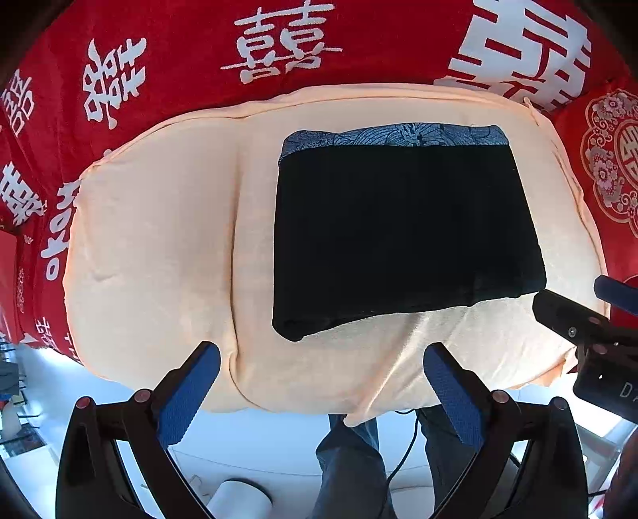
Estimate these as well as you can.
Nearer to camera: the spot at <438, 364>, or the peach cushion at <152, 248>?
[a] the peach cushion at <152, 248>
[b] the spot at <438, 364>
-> b
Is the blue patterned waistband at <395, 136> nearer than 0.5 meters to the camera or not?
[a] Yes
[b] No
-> a
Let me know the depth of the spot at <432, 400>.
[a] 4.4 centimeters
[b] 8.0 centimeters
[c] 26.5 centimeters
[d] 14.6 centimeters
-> c
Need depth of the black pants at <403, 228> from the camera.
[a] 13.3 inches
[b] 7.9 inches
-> b
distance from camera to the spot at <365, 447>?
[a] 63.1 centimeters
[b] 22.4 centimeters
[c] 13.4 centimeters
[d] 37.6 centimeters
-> d
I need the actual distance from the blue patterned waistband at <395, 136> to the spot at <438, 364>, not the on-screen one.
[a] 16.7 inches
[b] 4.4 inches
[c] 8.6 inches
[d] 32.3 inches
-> c
